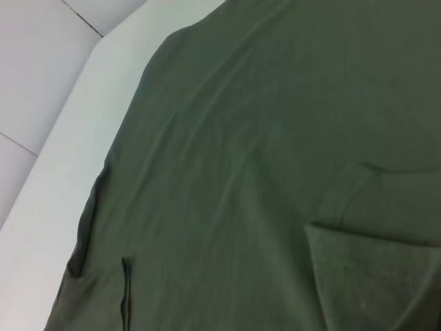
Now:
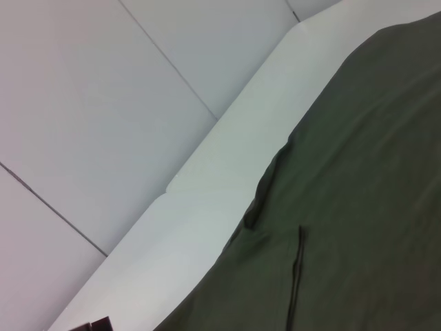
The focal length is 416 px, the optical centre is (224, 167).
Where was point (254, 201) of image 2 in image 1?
[77, 243]
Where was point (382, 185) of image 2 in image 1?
[190, 193]
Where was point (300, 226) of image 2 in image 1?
[124, 258]
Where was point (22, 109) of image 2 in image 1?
out of view
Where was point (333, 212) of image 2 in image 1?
[153, 233]
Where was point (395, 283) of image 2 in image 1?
[211, 294]
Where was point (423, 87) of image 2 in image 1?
[211, 86]
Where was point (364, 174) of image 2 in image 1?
[174, 186]
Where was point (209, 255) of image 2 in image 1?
[42, 318]
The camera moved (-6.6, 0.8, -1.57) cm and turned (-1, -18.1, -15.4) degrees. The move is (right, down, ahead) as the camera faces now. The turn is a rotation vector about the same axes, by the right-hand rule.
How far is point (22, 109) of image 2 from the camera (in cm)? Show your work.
Match in image 1: out of view, so can't triangulate
Estimated depth ≈ 72.9 cm
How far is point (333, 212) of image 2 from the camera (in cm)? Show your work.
Match in image 1: (153, 233)
Lens distortion: small
Without the rotation = (153, 233) rotated by (1, 18.1, 15.4) degrees = (270, 222)
Parallax in x = 270 − 333 = -63 px
Pixels from centre = 270 − 224 = 46 px
Depth = (focal length × move right − pixels from centre × move ahead) / parallax = (416 × (-6.6) − 46 × (-1.57)) / (-63) = (-2745.6 − (-72.22)) / (-63) = -2673.38 / (-63) = 42.4 cm
